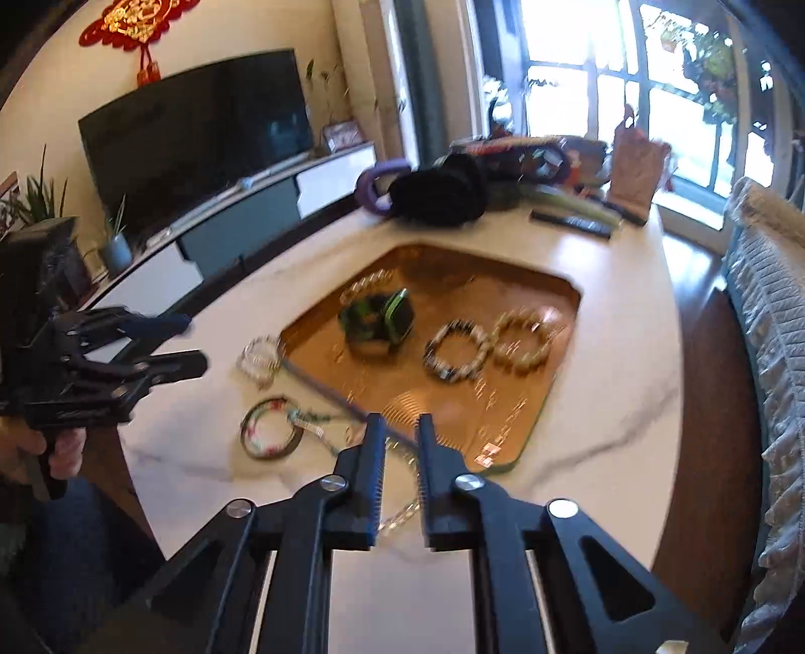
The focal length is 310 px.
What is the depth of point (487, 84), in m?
1.759
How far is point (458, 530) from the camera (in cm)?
6.5
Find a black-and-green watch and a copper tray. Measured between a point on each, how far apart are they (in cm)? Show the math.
Black-and-green watch: pixel (381, 316), depth ≈ 27.3 cm
Copper tray: pixel (451, 284), depth ≈ 35.7 cm
Difference in the image plane ≈ 8.9 cm
Depth difference = 35.7 − 27.3 = 8.4 cm
Straight-line distance = √(difference in the image plane² + depth difference²) = √(8.9² + 8.4²) = 12.2 cm
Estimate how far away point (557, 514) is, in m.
0.061
